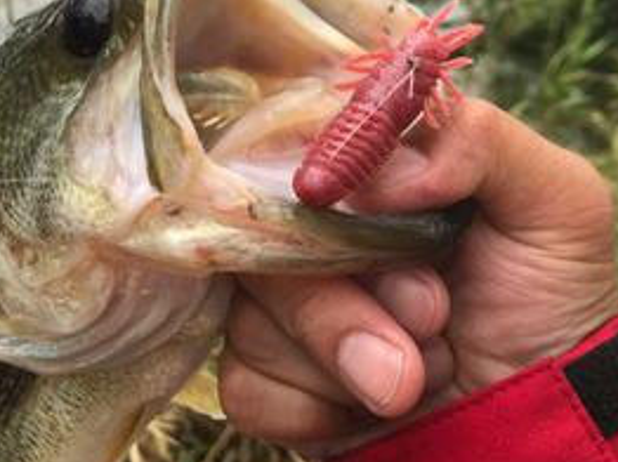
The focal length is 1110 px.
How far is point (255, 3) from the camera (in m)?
0.290
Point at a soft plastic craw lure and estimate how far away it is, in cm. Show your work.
Position in the image: (380, 109)
Endpoints: (303, 201), (456, 1)
Size in the image = sqrt((456 - 303)**2 + (201 - 1)**2) = 252 px
True size ~ 5.7 cm
Depth = focal length * true size / size in the image = 1110 * 5.7 / 252 = 25.1 cm
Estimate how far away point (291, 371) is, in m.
0.333
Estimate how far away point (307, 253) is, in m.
0.253
